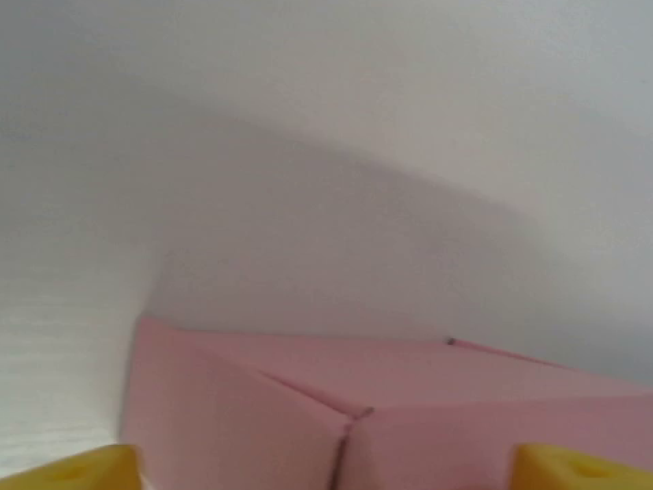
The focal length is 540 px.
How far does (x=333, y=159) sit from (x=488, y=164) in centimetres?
9.2

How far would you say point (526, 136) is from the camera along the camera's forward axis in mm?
276

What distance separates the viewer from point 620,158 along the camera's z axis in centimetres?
33.3

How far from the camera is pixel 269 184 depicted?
0.628 feet

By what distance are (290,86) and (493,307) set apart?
0.502 ft

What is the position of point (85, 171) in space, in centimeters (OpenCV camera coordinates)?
(-7.0, -2.1, 15.6)

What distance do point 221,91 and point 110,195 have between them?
50mm

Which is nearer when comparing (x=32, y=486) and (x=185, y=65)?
(x=32, y=486)

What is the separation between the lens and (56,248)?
0.500 feet

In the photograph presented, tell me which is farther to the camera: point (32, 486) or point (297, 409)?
point (297, 409)

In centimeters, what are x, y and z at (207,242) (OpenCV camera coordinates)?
(-4.0, -0.1, 17.9)

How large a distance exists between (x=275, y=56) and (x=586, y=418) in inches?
5.80

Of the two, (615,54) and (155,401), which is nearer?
(155,401)

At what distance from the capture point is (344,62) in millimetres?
206

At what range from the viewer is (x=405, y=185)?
0.230 metres

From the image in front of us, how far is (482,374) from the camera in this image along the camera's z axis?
0.510 feet

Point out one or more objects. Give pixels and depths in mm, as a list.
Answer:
- box (437, 449): 94 mm

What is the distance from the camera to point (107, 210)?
160mm
